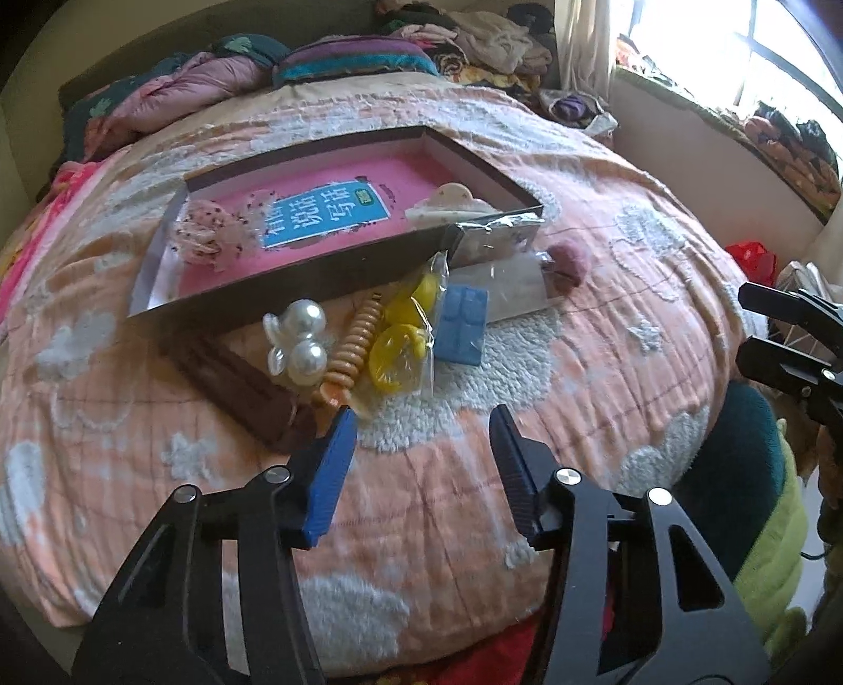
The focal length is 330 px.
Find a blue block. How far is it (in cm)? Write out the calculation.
Location: (461, 329)
Edge pixels: (456, 363), (465, 286)
Size in pixels = sqrt((465 - 456)^2 + (363 - 286)^2) = 78 px
Actual size: about 4.3 cm
Depth = focal length * actual size / size in pixels = 330 * 4.3 / 78 = 18.2 cm
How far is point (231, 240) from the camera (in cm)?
20.0
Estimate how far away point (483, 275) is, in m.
0.207
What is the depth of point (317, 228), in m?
0.248
